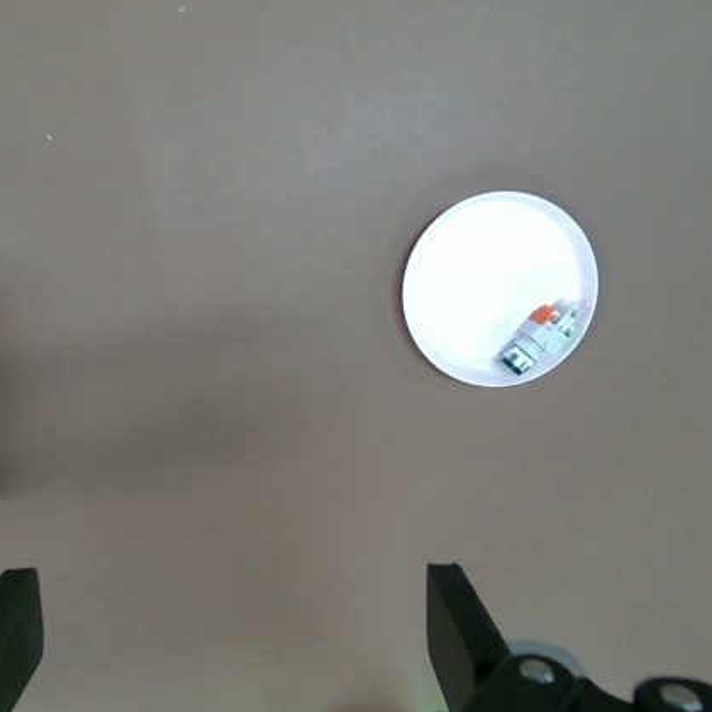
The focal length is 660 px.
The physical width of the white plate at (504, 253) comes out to 18 cm.
